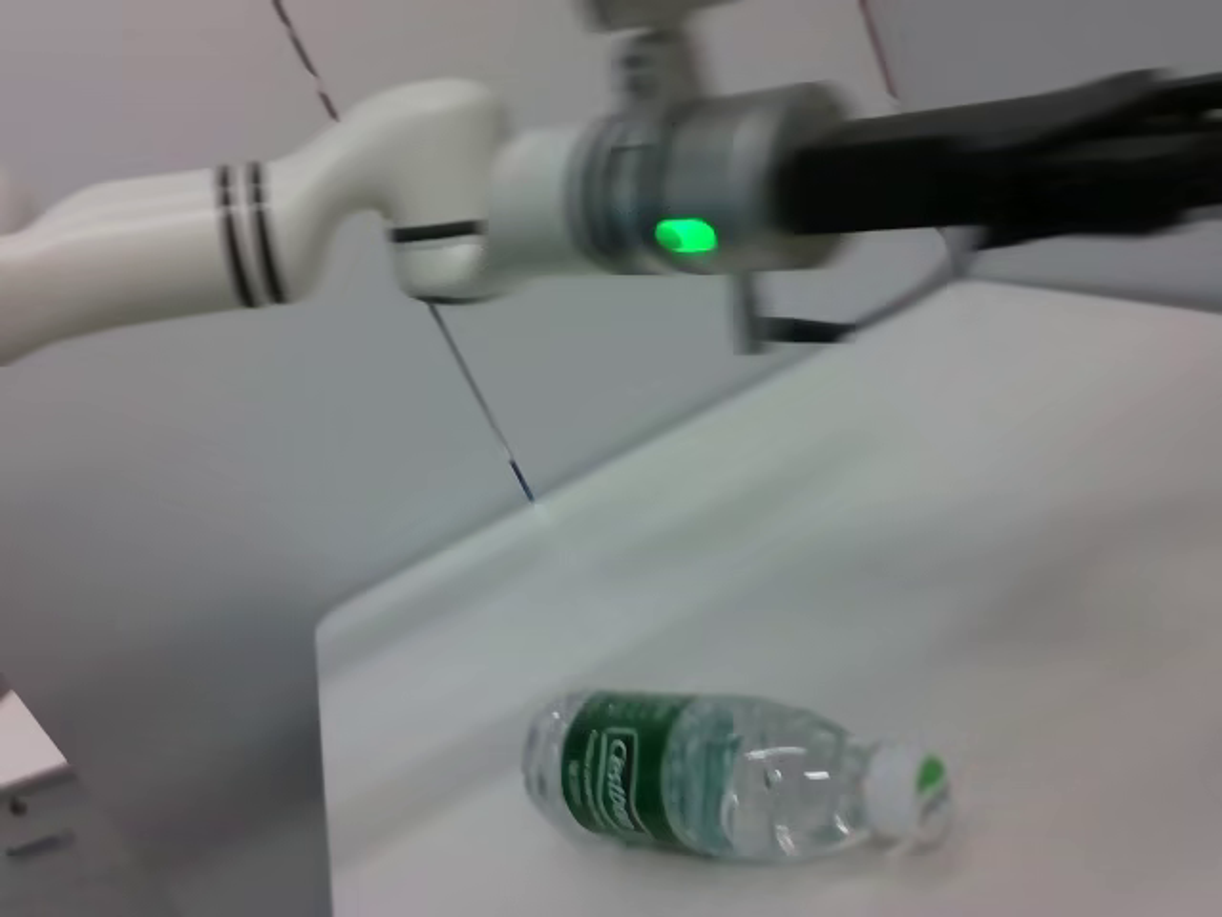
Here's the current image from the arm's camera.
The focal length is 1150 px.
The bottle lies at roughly 42.7 cm from the camera.
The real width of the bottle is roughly 6.1 cm.
